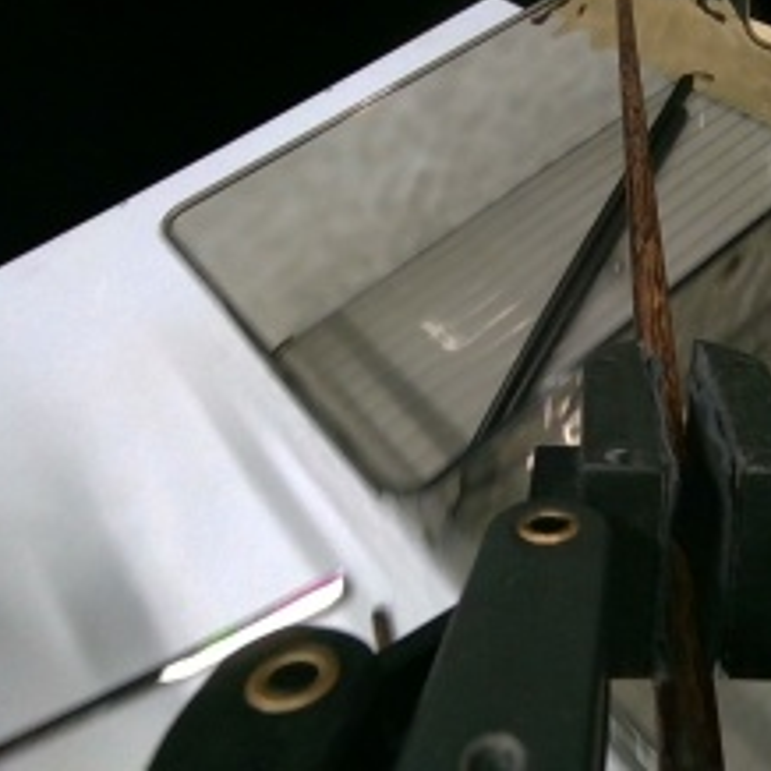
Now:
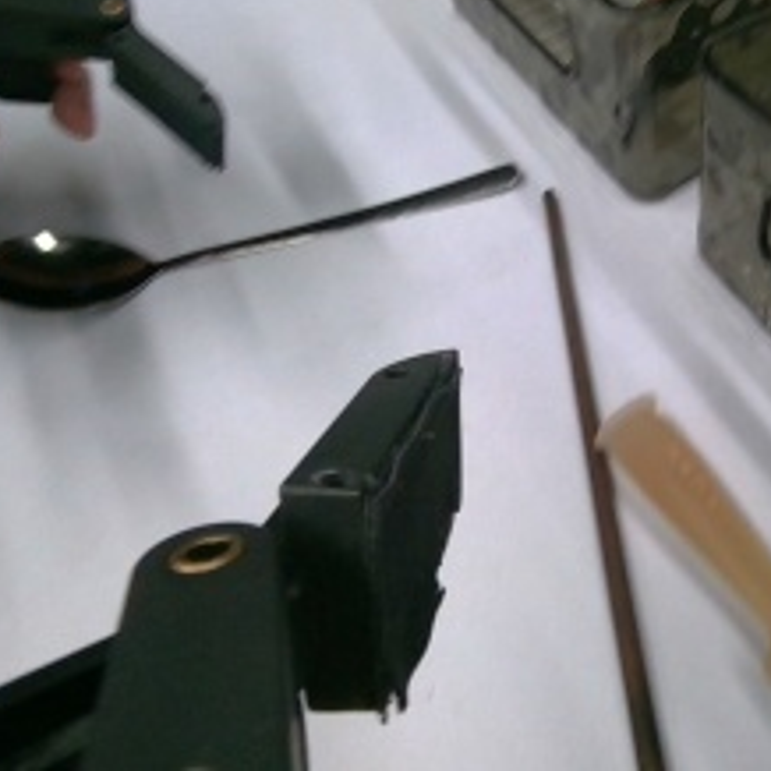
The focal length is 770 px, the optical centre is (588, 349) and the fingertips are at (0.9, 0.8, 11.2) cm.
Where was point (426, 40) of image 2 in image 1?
[238, 408]
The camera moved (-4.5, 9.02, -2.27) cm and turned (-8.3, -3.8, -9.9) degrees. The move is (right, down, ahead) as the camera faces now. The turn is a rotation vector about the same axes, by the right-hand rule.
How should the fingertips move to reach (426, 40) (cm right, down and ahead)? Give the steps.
Same point in image 1: (238, 408)
Lens distortion: small
Without the rotation = (238, 408) rotated by (8.3, 3.8, 9.9) degrees = (301, 241)
Parallax in y = 241 - 40 = 201 px
Pixels from centre = 241 - 349 = -108 px
Depth = (focal length * move down - pixels from centre * move ahead) / parallax = (770 * 9.02 - (-108) * (-2.27)) / 201 = (6945.4 - 245.16) / 201 = 6700.24 / 201 = 33.3 cm
Right of the camera = (x - centre x) * depth / focal length = (426 - 588) * 33.3 / 770 = -7.0 cm
Down from the camera = (y - centre y) * depth / focal length = (40 - 349) * 33.3 / 770 = -13.4 cm
Offset = (right, down, depth) - fingertips = (-7.0, -13.4, 33.3) - (0.9, 0.8, 11.2) = (-7.9, -14.2, 22.1) cm
Would the fingertips close on that exact spot? no
